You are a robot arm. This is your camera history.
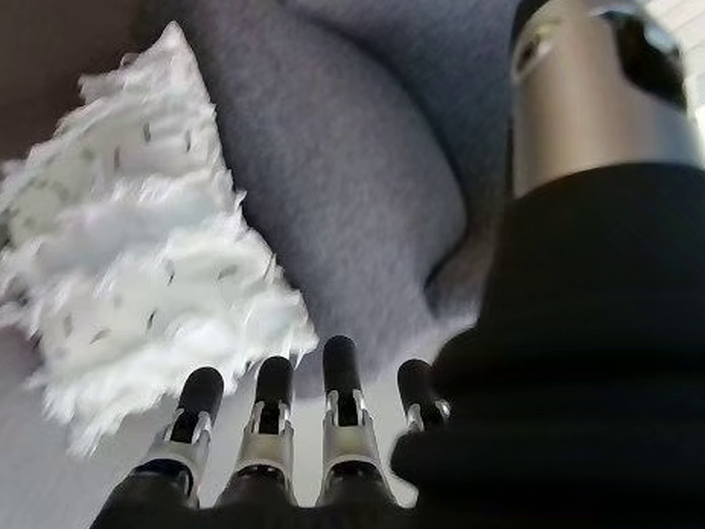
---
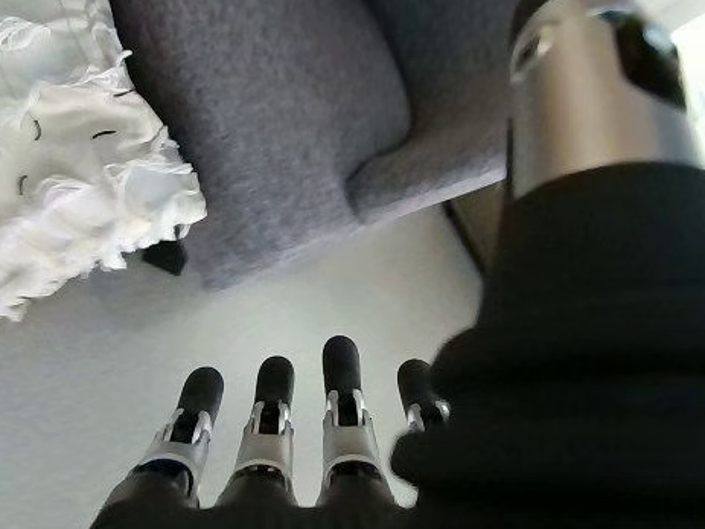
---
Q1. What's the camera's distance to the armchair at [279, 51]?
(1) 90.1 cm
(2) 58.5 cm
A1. (2) 58.5 cm

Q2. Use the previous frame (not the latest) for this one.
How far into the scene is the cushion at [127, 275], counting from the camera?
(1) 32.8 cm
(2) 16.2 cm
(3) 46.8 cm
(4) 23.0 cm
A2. (3) 46.8 cm

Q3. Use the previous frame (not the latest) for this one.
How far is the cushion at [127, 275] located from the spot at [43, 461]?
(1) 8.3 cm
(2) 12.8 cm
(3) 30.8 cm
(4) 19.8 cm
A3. (3) 30.8 cm

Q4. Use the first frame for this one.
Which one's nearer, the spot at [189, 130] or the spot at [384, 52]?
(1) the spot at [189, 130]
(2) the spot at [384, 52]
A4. (1) the spot at [189, 130]

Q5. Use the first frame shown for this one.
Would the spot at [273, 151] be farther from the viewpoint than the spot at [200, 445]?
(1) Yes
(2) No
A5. (1) Yes

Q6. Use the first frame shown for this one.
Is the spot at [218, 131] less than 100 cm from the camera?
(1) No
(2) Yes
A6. (2) Yes

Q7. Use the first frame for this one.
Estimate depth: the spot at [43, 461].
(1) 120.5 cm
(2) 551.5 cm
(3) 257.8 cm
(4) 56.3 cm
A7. (4) 56.3 cm

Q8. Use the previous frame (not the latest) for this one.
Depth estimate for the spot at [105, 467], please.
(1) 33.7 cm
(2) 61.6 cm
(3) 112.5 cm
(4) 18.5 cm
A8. (2) 61.6 cm

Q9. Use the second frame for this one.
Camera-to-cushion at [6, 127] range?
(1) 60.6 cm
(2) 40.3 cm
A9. (2) 40.3 cm

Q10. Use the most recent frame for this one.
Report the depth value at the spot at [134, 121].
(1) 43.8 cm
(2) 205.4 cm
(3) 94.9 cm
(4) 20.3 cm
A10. (1) 43.8 cm

